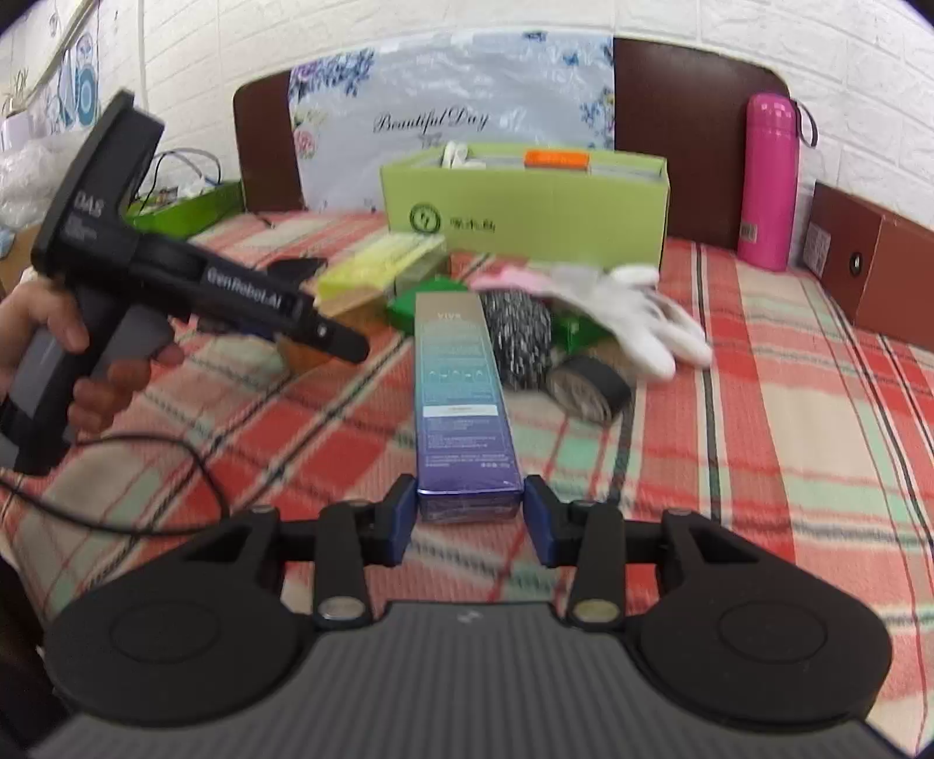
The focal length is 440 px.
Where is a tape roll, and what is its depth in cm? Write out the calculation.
Location: (588, 388)
Endpoints: (566, 412), (609, 365)
Apparent size = √((609 − 566)² + (412 − 365)²) = 64 px
True size ≈ 3.4 cm
Depth = focal length × true size ÷ apparent size = 440 × 3.4 ÷ 64 = 23.4 cm
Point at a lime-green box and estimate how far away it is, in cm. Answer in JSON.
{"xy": [605, 214], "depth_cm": 34.3}
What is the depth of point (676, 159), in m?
0.417
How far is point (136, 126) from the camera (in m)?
0.122
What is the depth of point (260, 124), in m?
0.595
